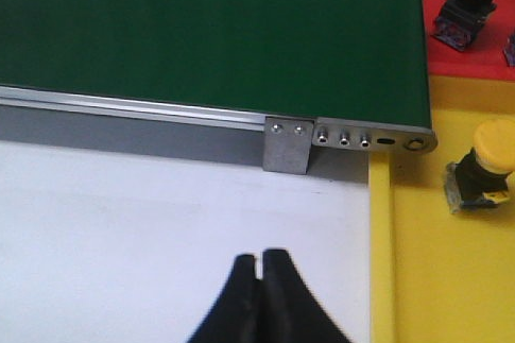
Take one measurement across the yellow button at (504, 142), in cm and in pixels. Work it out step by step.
True size ≈ 3.6 cm
Endpoints: (504, 119), (504, 173)
Size in the image = 173 - 119 = 54 px
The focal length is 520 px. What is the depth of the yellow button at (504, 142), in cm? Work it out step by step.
Distance = focal length · true size / size in the image = 520 · 3.6 / 54 = 34.7 cm
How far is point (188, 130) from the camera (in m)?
0.424
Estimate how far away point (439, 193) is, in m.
0.392
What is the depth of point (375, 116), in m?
0.347
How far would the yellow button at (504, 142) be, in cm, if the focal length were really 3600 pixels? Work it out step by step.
Distance = focal length · true size / size in the image = 3600 · 3.6 / 54 = 240.0 cm
